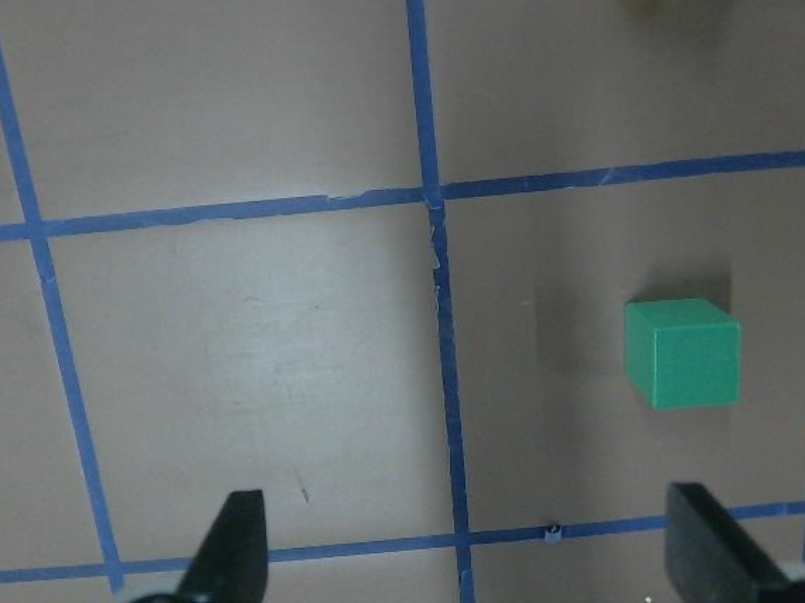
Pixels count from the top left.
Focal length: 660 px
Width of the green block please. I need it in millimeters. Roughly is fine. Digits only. 64
